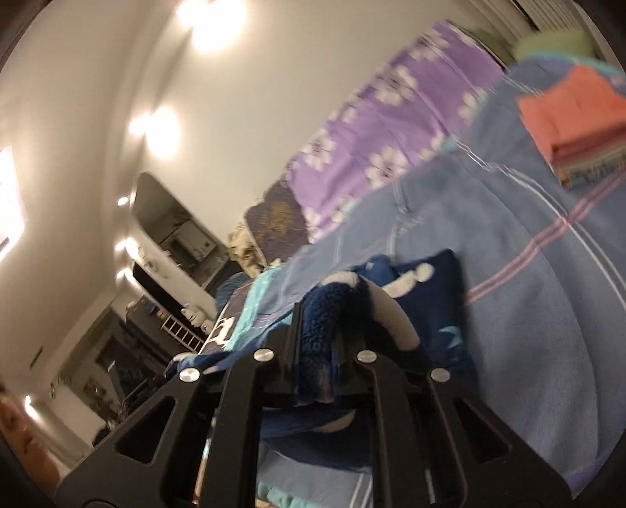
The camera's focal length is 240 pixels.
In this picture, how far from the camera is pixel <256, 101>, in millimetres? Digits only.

1348

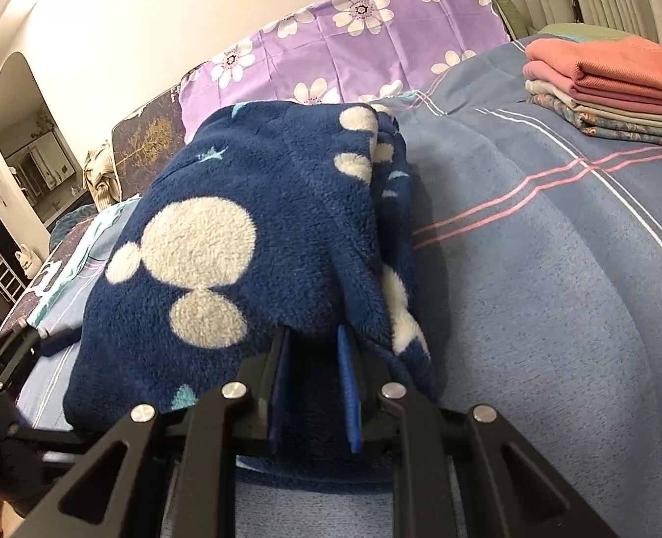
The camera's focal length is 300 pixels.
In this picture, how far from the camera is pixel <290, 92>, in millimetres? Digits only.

992

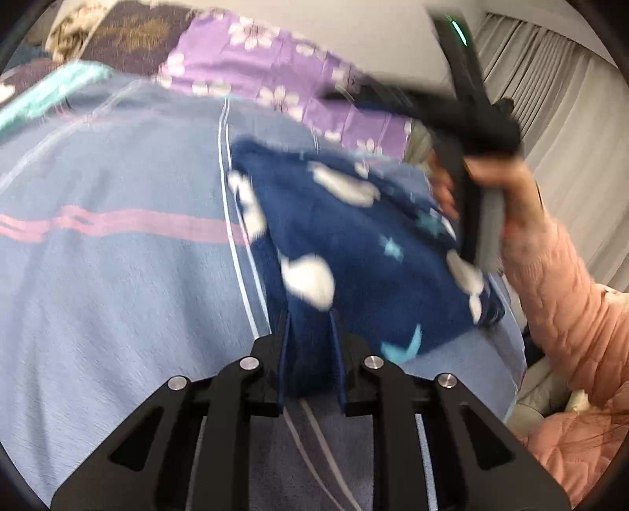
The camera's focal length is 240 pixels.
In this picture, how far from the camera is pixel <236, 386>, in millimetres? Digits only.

65

